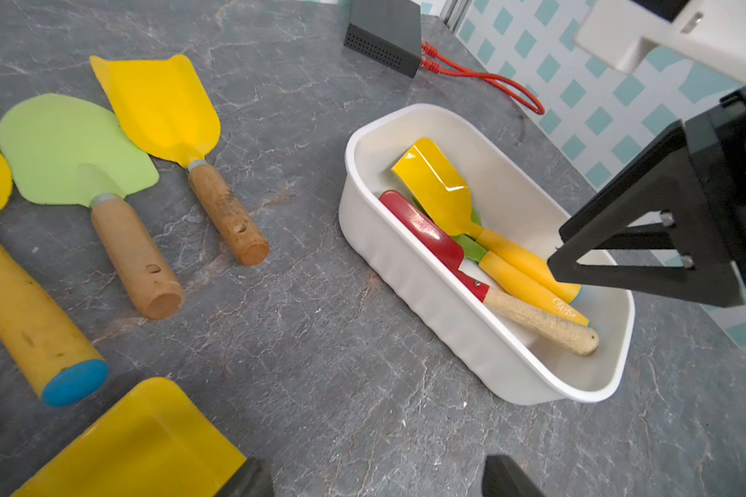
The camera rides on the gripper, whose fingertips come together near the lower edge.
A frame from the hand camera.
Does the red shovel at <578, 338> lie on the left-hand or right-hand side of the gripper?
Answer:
Should be right.
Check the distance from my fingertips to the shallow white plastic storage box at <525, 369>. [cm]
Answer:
roughly 15.7 cm
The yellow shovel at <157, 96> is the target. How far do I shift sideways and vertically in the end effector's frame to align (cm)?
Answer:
It's 16.2 cm left and 9.5 cm up in the gripper's frame.
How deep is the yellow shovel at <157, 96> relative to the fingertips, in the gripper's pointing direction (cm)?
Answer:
Roughly 22.3 cm.
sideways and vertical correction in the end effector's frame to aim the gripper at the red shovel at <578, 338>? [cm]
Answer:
In the end effector's frame, pointing the fingers straight at the red shovel at <578, 338> calls for a shift of 16.2 cm right and 6.4 cm down.
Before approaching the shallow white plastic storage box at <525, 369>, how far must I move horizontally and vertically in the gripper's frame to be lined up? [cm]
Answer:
You'd move 9.9 cm right and 5.4 cm down.
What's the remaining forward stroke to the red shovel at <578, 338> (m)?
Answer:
Close to 0.156 m.
